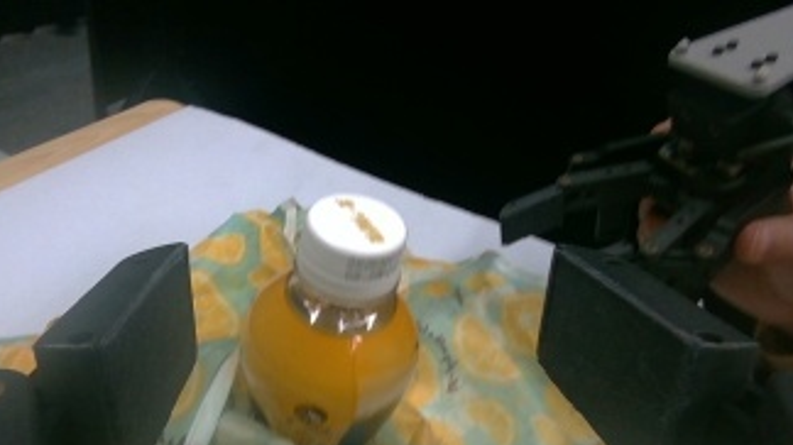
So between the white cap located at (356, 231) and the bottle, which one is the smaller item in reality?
the white cap
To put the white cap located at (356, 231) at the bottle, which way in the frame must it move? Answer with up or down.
down
